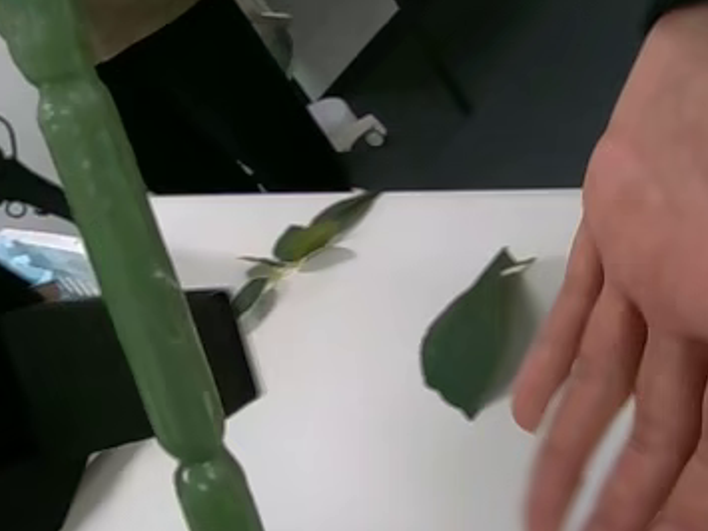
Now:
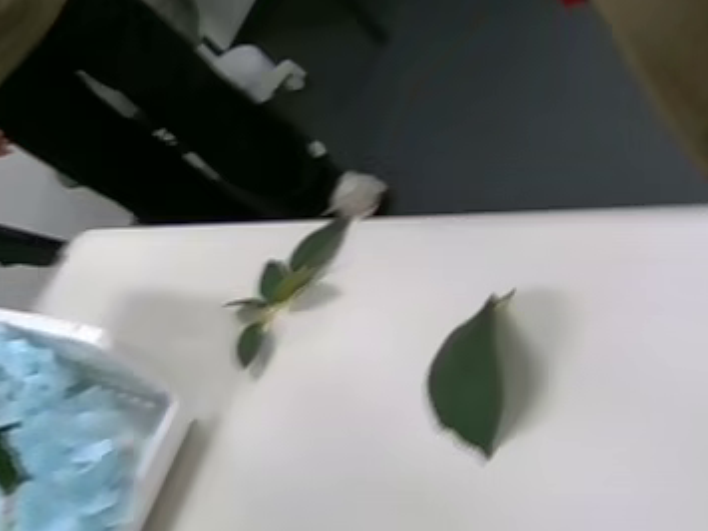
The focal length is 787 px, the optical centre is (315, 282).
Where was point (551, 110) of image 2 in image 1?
hidden
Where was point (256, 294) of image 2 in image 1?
[270, 254]
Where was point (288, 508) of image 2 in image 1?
[246, 456]
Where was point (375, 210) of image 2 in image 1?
hidden
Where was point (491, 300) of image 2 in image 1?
[502, 256]
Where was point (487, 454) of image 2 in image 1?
[469, 415]
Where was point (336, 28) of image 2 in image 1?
[425, 94]
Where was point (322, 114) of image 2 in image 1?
[395, 171]
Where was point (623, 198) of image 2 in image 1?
hidden
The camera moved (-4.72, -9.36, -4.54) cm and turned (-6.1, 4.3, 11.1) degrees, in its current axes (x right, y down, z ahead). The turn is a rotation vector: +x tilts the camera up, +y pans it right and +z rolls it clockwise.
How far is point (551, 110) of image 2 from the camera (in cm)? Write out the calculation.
Same point in image 1: hidden, so can't triangulate
Depth by eye ≈ 162.1 cm
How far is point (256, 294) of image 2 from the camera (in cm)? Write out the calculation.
Same point in image 1: (270, 254)
Lens distortion: small
With the camera's turn undone = (270, 254) rotated by (6.1, -4.3, -11.1) degrees = (197, 185)
Parallax in y = 185 − 294 = -109 px
Pixels from centre = 185 − 282 = -97 px
Depth = (focal length × move down − pixels from centre × move ahead) / parallax = (787 × (-9.36) − (-97) × (-4.54)) / (-109) = (-7366.32 − 440.38) / (-109) = -7806.7 / (-109) = 71.6 cm
